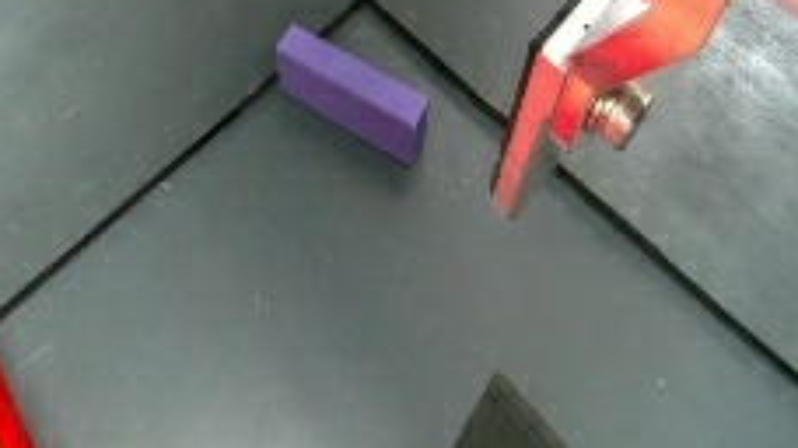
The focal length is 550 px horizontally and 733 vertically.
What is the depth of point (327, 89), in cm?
34.7
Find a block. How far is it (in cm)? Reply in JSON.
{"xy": [372, 106], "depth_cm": 33.3}
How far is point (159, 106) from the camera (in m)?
0.34
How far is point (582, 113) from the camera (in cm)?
10.1
